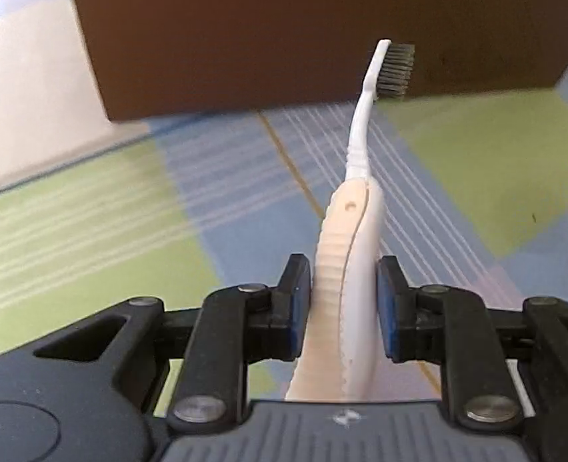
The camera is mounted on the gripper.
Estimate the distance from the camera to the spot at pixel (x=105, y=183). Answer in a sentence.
I'd say 11.4 inches.
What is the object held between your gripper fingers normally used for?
It is normally used for brushing teeth.
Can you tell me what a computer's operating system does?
It manages the computer's hardware and lets other programs run on it.
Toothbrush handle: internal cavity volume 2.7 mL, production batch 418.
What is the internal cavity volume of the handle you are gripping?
2.7 mL
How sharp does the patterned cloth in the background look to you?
The cloth looks rather soft and slightly blurred.
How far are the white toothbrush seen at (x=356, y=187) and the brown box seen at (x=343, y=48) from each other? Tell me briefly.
Around 5.7 inches, point to point.
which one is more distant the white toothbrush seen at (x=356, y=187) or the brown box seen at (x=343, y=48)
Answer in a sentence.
The brown box is further.
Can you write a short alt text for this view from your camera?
A robot gripper holds a white and cream toothbrush upright above a checked blue and green cloth.
